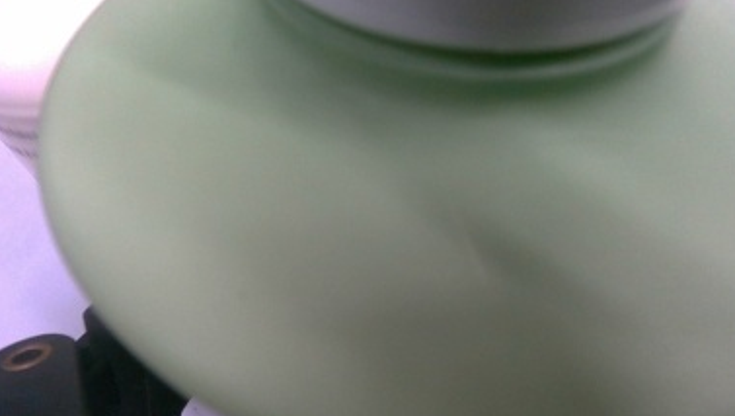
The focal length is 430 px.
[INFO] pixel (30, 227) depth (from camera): 11 in
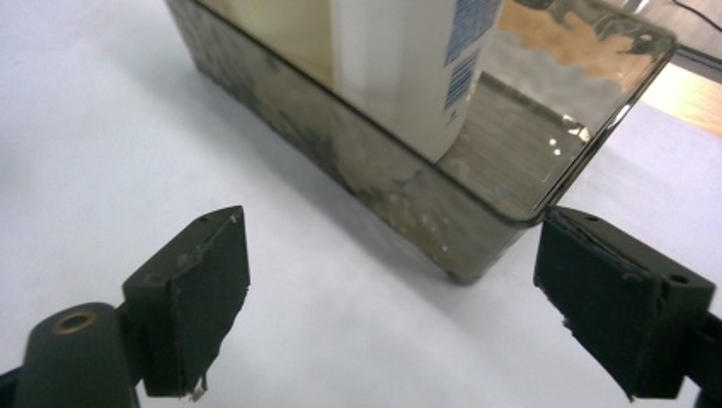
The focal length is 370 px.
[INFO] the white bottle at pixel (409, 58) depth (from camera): 6 in
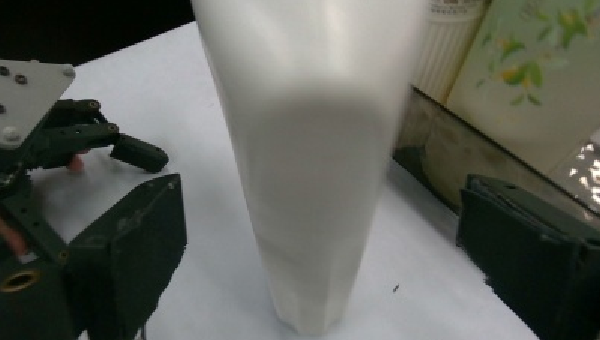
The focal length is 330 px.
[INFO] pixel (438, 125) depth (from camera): 8 in
